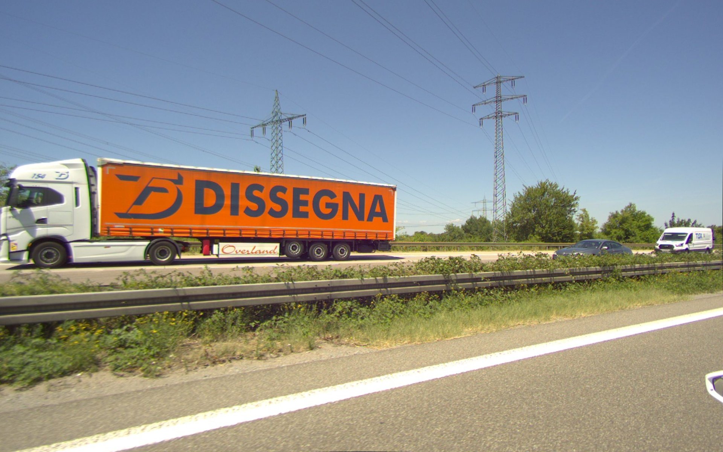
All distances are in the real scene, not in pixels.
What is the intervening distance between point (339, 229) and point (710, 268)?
14.9m

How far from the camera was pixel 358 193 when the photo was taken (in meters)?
19.6

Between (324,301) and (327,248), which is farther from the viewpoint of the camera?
(327,248)

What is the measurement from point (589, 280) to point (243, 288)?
8.37m

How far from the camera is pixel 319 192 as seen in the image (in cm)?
1861

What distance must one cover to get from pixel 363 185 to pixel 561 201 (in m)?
35.9

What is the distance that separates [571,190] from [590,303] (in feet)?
144

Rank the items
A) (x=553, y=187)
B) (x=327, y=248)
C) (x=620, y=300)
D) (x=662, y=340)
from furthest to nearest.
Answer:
(x=553, y=187)
(x=327, y=248)
(x=620, y=300)
(x=662, y=340)

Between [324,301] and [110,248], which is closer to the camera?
[324,301]

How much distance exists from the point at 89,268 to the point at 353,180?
11.8 m

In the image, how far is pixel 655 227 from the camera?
53.8 metres

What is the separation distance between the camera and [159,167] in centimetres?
1506

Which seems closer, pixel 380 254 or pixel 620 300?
pixel 620 300

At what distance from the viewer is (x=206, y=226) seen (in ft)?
52.7

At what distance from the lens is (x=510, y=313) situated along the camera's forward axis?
6.54 metres

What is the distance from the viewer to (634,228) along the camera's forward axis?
5069cm

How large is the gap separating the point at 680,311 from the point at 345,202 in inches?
565

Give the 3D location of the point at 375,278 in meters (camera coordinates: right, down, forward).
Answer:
(0.20, 0.82, 6.38)

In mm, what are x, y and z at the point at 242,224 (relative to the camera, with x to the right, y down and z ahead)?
(-5472, -172, 16699)

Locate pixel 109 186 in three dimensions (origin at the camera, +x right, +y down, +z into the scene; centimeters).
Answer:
(-988, -156, 1436)

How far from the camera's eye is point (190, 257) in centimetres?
1754

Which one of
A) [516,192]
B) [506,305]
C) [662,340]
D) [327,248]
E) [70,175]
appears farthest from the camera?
[516,192]

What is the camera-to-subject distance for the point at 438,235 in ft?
120
